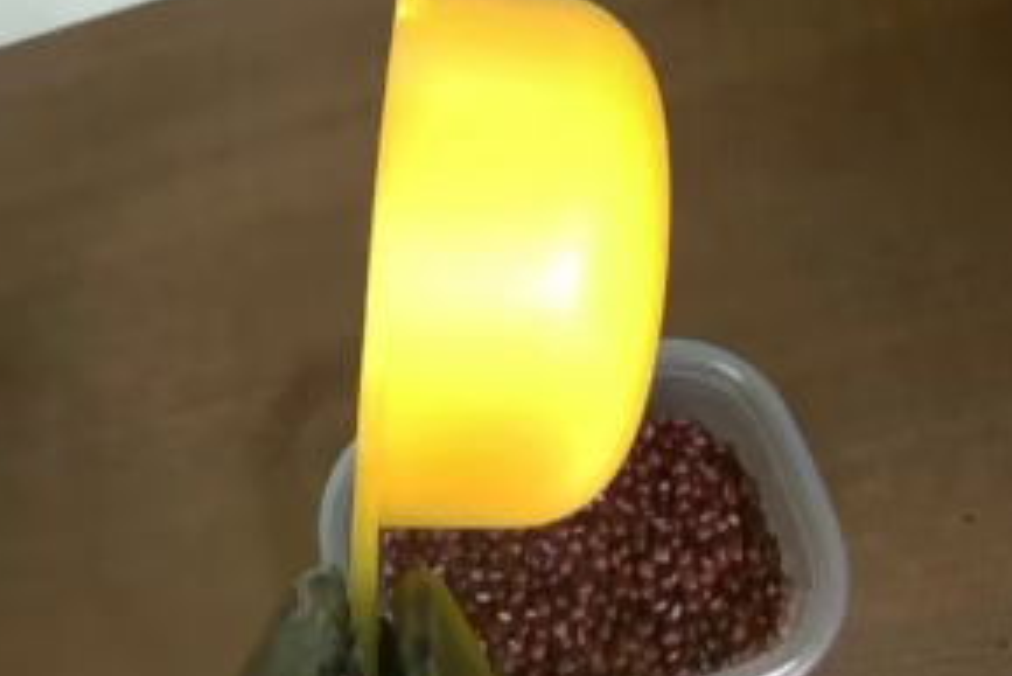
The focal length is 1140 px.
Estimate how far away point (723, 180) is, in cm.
49.4
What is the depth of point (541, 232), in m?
0.10
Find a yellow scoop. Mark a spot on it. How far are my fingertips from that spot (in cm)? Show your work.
Where the fingertips would meet: at (379, 626), depth: about 9.5 cm
Yellow scoop: at (520, 152), depth: about 10.1 cm
Forward = object depth - fingertip depth = 10.1 - 9.5 = 0.6 cm
Right of the fingertips: about 1.2 cm
Down from the fingertips: about -4.0 cm
Straight-line distance = sqrt(forward^2 + right^2 + down^2) = sqrt(0.6^2 + 1.2^2 + (-4.0)^2) = 4.2 cm
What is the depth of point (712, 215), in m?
0.49
